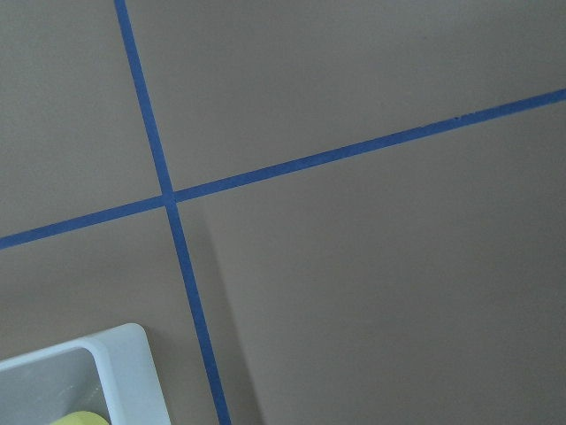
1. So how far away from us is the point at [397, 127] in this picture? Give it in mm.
Maybe 366 mm.
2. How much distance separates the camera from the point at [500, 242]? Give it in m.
Roughly 0.360 m from the viewpoint.
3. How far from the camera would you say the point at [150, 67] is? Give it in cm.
Around 37.1 cm.
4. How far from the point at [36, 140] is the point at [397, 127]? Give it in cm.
It's about 32.3 cm.
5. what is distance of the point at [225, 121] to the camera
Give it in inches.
Roughly 14.5 in from the viewpoint.
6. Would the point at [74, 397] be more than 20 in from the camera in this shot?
No.
